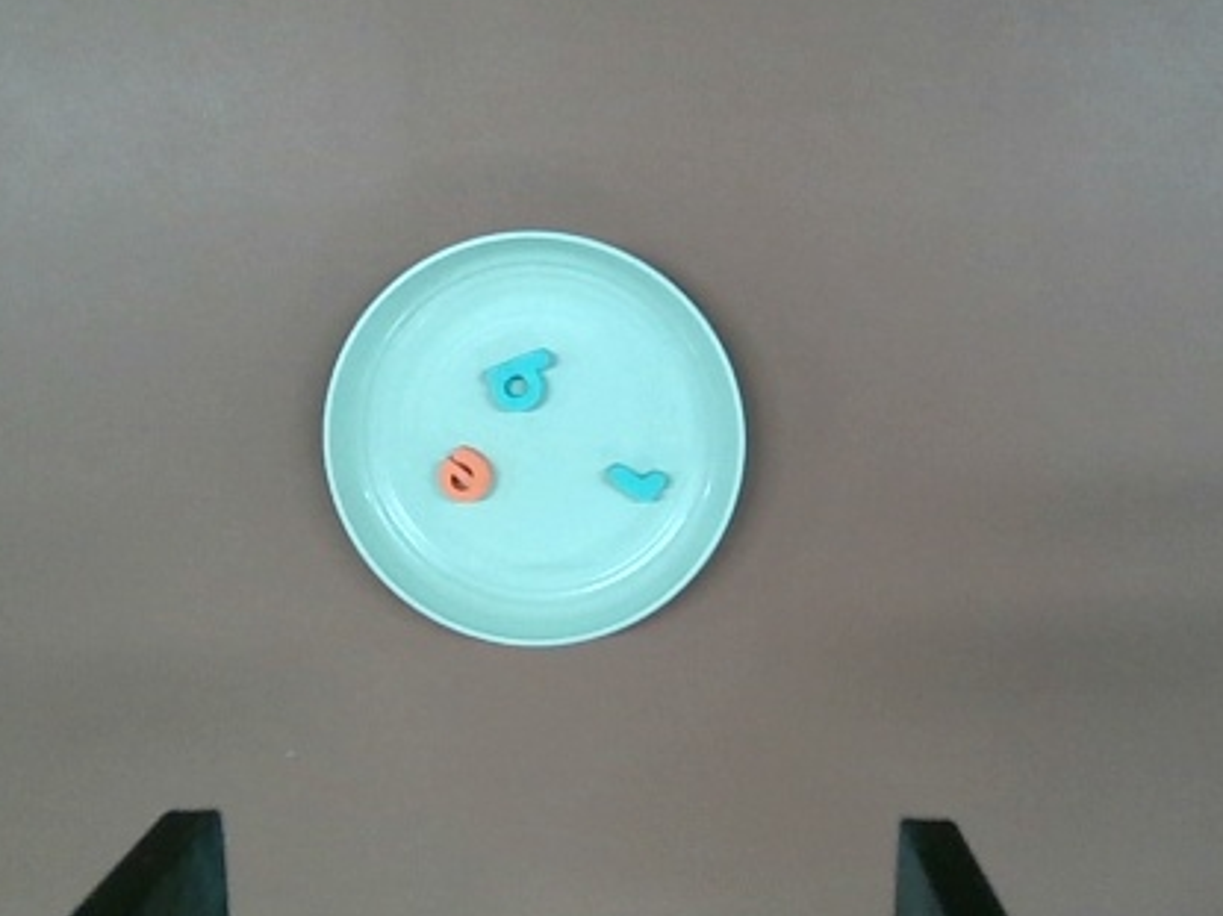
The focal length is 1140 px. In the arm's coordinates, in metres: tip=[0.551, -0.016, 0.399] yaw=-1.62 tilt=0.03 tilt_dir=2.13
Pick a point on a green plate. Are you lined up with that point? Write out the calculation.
Green plate: at (611, 446)
Spot straight below the gripper: (636, 443)
Gap right in the picture: about -0.013 m
Gap up in the picture: about -0.002 m
Picture right, in the arm's axes = (cos(yaw), sin(yaw)) = (cos(-1.62), sin(-1.62)) = (-0.049, -0.999)
Picture up, in the arm's axes = (-sin(yaw), cos(yaw)) = (0.999, -0.049)
Move = gap right * picture right + gap up * picture up = -0.013 * (-0.049, -0.999) + (-0.002) * (0.999, -0.049) = (-0.001, 0.013) m
Target = tip + move = (0.551, -0.016) + (-0.001, 0.013) = (0.550, -0.003) m
Distance to move = sqrt((-0.001)^2 + 0.013^2) = 0.013 m
Lined up (within 0.02 m)? 0.013 < 0.02, so yes
